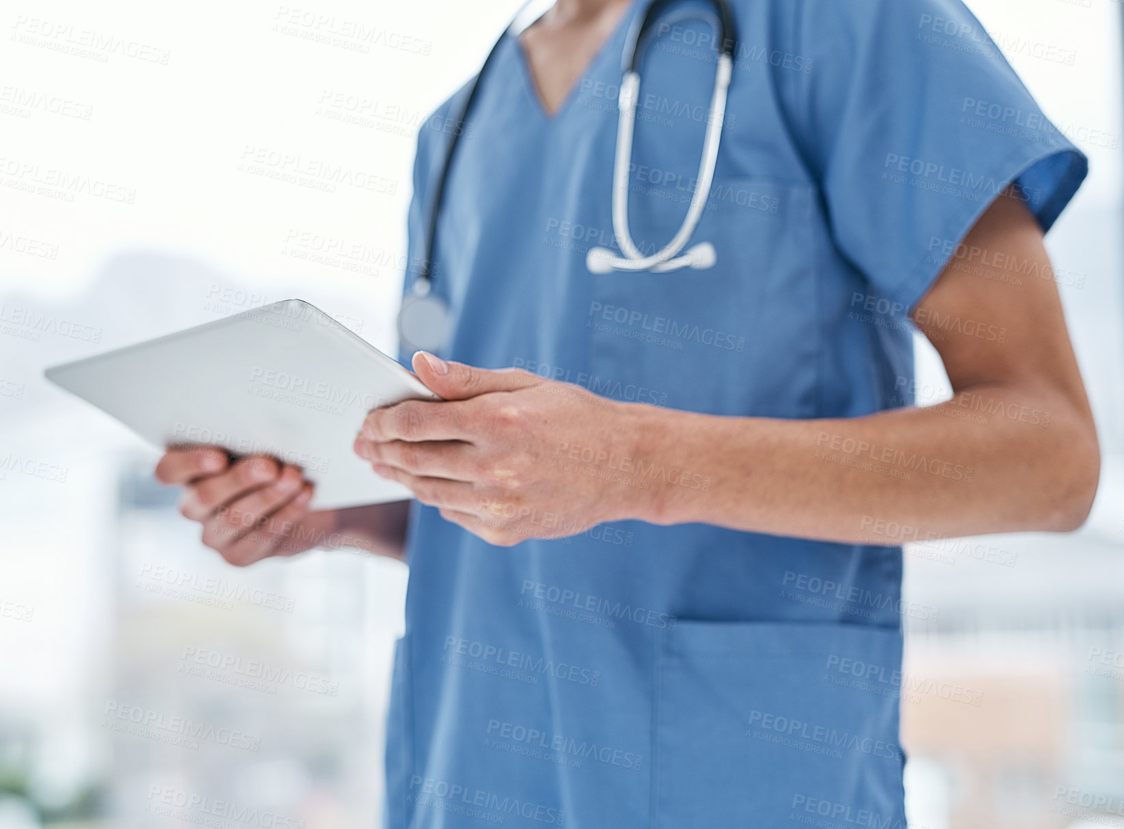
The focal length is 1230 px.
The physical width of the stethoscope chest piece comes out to 3.8 cm.
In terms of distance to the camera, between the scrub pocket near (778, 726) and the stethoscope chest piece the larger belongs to the stethoscope chest piece.
